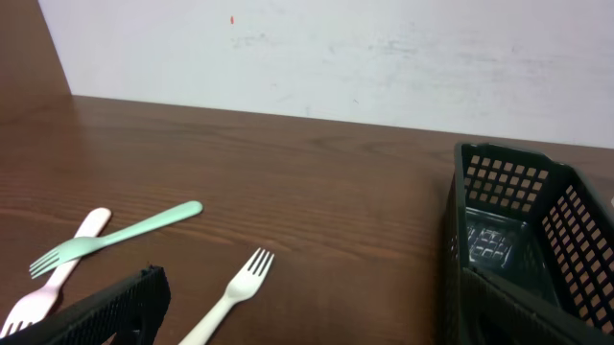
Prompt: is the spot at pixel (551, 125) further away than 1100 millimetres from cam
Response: No.

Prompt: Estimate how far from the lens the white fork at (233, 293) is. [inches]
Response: About 10.7 inches.

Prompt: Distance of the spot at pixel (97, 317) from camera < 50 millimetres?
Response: No.

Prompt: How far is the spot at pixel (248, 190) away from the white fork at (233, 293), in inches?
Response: About 6.2 inches.

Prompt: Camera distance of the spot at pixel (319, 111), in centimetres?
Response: About 60.6 centimetres.

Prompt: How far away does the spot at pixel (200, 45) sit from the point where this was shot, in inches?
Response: About 22.1 inches.

